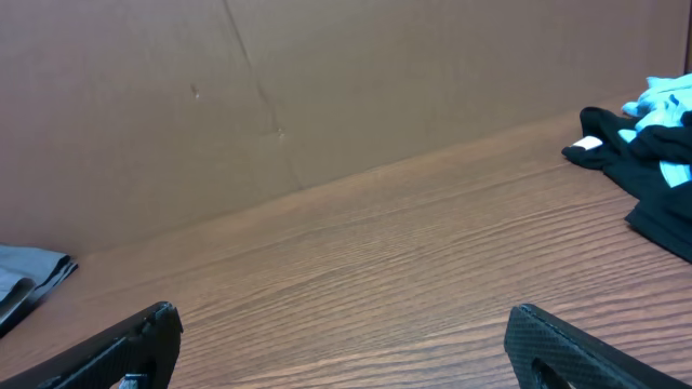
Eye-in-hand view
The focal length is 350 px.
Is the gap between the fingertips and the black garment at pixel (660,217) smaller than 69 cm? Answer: yes
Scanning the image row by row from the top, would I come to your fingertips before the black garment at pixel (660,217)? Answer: no
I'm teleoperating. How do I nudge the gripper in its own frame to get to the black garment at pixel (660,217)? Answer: right 27.9 cm, down 7.6 cm, forward 20.1 cm
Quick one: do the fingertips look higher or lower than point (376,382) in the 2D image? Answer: higher
